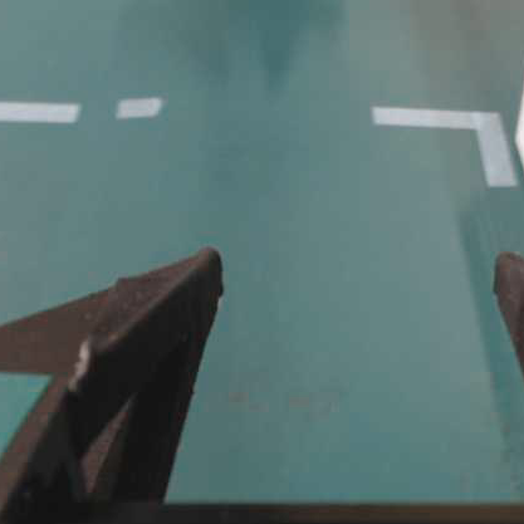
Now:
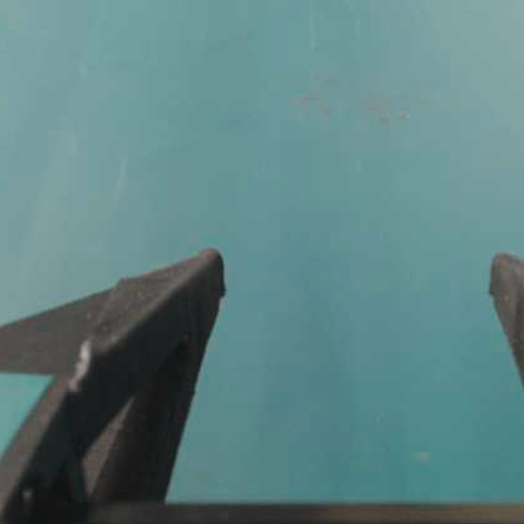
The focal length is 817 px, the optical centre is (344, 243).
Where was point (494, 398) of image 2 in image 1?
out of view
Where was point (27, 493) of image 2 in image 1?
on the gripper
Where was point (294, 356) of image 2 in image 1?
out of view
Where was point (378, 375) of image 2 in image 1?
out of view
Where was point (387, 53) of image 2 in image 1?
[310, 343]
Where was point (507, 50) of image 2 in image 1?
[419, 334]
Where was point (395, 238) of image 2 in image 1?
out of view
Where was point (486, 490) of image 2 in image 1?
out of view
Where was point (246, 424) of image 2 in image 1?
out of view
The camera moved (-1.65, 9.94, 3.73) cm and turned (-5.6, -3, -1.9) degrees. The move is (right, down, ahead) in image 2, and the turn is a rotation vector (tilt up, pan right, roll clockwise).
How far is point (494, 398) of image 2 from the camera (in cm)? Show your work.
Same point in image 1: out of view, so can't triangulate
Depth ≈ 28.1 cm
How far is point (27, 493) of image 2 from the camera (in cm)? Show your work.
Same point in image 1: it moves with the camera, so can't triangulate
Depth ≈ 7.9 cm
